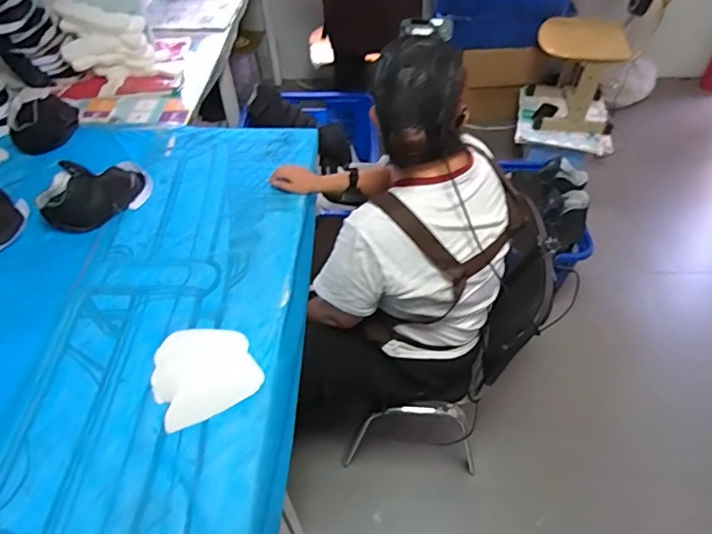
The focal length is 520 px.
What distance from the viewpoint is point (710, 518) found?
5.409ft

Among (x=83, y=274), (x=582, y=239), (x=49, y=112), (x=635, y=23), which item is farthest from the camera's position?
(x=635, y=23)

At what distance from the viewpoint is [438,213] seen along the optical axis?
1.02m

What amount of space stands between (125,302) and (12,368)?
9.89 inches

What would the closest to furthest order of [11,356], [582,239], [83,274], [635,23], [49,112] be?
[11,356] → [83,274] → [49,112] → [582,239] → [635,23]

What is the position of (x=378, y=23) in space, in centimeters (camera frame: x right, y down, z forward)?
(9.4, -102.8, 221.2)

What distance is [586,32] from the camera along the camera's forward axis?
229.5 cm

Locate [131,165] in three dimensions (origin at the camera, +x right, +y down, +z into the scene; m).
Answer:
(-0.618, -0.279, 1.444)

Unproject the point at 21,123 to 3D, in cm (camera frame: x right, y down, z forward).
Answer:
(-94.0, -40.2, 148.4)

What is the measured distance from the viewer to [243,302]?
3.847ft

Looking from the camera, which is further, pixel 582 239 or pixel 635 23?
pixel 635 23

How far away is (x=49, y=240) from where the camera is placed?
4.296 ft

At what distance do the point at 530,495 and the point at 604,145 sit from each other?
1.61 m

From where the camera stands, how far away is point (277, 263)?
122.6cm

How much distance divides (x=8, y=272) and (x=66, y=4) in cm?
95.9

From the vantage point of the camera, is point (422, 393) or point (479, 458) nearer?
point (422, 393)

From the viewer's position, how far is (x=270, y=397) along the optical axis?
1.01 m

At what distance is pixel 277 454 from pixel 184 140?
3.273 feet

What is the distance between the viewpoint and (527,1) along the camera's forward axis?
2377mm

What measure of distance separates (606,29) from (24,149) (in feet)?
7.58

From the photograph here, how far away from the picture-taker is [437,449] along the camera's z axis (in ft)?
5.38

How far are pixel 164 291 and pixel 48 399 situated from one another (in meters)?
0.31

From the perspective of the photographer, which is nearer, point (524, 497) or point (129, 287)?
point (129, 287)
